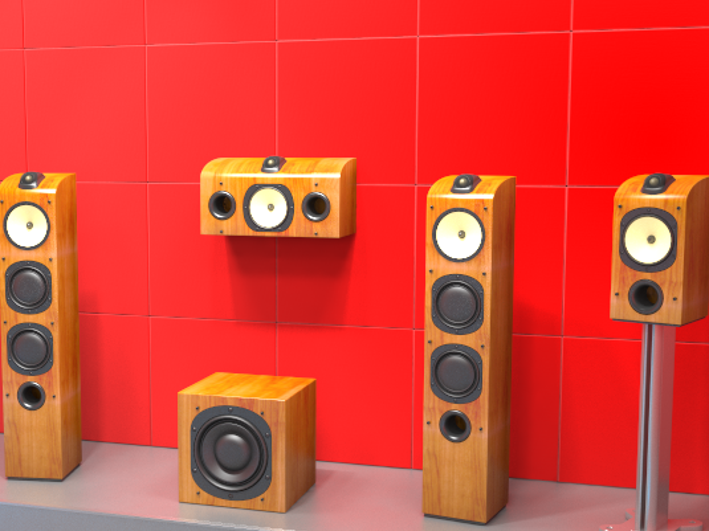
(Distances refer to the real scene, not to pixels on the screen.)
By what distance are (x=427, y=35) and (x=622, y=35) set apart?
2.05 ft

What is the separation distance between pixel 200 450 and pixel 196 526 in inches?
10.5

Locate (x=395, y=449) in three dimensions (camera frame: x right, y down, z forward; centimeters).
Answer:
(14, 65, 417)

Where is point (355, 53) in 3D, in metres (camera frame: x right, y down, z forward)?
(0.00, -0.73, 4.06)

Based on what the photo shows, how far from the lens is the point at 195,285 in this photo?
4.29 metres

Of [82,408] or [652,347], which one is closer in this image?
[652,347]

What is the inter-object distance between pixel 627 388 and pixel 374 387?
0.85 metres

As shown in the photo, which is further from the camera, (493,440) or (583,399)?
(583,399)

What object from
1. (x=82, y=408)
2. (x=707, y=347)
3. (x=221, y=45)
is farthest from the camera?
(x=82, y=408)

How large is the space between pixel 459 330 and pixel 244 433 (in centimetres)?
74

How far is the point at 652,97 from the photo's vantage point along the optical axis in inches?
151

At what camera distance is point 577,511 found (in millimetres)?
3724

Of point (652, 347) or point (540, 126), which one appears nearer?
point (652, 347)

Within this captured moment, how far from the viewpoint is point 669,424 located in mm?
3521

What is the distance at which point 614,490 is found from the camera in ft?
13.0

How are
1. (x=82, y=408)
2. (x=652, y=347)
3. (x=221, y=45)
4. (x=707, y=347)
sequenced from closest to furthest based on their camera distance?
(x=652, y=347)
(x=707, y=347)
(x=221, y=45)
(x=82, y=408)

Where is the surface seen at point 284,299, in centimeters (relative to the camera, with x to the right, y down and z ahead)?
(-25, 12, 421)

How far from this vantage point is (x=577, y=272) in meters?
3.96

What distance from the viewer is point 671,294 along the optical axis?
10.9ft

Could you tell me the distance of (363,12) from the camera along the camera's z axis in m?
4.04

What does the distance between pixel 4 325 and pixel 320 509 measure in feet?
4.01

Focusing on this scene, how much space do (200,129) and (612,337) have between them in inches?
63.1

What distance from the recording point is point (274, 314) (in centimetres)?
423
